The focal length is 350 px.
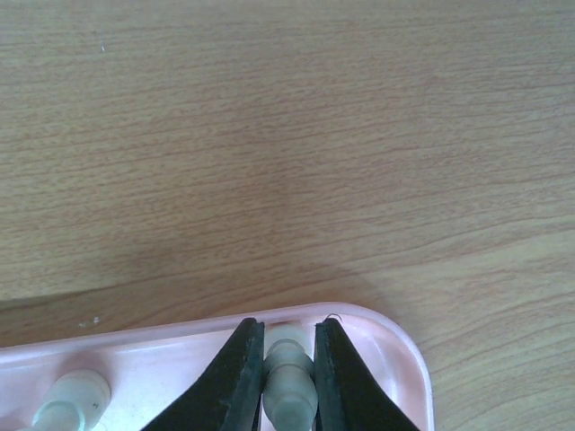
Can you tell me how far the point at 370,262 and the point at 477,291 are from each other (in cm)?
4.5

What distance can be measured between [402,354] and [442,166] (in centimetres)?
6.8

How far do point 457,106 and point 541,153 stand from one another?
39mm

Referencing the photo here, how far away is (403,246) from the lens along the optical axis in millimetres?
127

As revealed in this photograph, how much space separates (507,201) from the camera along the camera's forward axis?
0.132 metres

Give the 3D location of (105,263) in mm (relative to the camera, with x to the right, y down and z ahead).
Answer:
(-59, 16, 112)

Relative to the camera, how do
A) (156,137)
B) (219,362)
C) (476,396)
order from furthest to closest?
(476,396), (156,137), (219,362)

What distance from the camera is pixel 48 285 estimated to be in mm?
110

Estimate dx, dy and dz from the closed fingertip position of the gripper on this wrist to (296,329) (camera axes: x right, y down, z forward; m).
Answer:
(0.002, 0.003, 0.017)

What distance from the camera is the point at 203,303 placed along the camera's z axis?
118 millimetres

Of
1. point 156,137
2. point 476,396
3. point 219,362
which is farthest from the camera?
point 476,396

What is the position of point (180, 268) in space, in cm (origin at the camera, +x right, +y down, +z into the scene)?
(-3.6, 1.8, 11.6)

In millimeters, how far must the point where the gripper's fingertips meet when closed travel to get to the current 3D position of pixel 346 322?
31

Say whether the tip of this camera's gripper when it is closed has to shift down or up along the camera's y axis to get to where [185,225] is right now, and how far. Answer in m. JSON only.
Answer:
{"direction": "up", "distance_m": 0.030}

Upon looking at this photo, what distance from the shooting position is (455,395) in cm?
13.4

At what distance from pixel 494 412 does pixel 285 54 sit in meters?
0.156

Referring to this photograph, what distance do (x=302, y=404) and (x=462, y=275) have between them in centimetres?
8.9

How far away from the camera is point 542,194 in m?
0.135

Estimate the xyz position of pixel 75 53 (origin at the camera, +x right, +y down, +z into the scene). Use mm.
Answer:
(-66, -50, 108)

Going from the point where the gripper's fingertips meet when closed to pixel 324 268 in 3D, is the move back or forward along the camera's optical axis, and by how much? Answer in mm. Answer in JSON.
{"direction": "forward", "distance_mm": 28}

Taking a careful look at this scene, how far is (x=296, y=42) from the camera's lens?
11.8 cm

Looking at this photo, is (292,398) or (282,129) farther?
(282,129)

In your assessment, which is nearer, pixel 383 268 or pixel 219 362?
pixel 219 362

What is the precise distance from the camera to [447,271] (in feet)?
0.428

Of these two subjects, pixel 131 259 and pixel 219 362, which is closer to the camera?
pixel 219 362

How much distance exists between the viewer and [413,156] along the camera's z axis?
126mm

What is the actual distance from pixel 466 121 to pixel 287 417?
116 mm
